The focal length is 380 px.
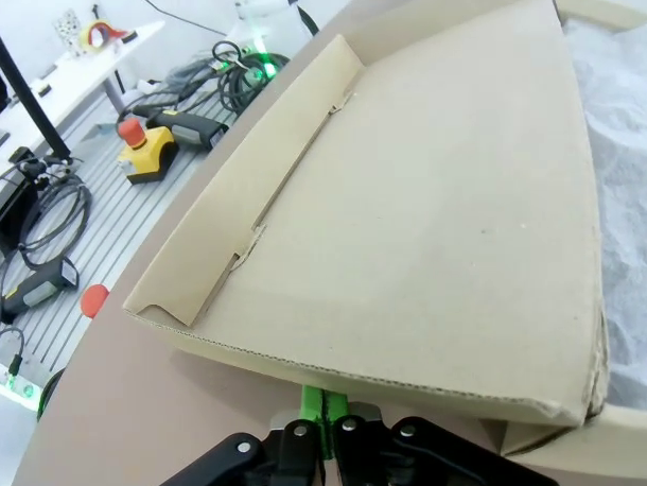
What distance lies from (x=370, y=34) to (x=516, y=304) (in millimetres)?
314

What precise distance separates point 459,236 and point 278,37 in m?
0.659

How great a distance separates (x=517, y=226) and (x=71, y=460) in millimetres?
315

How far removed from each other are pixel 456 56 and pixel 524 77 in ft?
0.261

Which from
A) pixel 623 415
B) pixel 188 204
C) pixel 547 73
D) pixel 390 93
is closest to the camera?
pixel 623 415

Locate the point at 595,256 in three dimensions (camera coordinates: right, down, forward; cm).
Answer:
(7.8, 0.3, 9.2)

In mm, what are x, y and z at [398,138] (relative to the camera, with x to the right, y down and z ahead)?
(42, -59, 211)

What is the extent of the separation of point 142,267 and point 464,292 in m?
0.274

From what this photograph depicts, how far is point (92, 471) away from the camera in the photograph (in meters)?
0.203

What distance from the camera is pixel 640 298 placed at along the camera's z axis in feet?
0.376

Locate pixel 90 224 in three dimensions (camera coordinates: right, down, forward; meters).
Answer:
(-0.405, -0.035, 0.590)

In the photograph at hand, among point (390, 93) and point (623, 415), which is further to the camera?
point (390, 93)

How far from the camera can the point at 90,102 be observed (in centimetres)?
103.5

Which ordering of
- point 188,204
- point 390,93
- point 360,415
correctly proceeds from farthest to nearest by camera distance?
1. point 188,204
2. point 390,93
3. point 360,415

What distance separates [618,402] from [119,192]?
716 mm

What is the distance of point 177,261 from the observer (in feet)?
0.661

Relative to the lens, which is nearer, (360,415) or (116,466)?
(360,415)

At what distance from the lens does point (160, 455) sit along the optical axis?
8.10 inches

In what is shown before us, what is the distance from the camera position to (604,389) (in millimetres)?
70

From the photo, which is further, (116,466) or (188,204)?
(188,204)

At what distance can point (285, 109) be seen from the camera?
0.866ft

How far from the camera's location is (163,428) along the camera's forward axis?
0.217m

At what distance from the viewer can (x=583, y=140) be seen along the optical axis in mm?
119
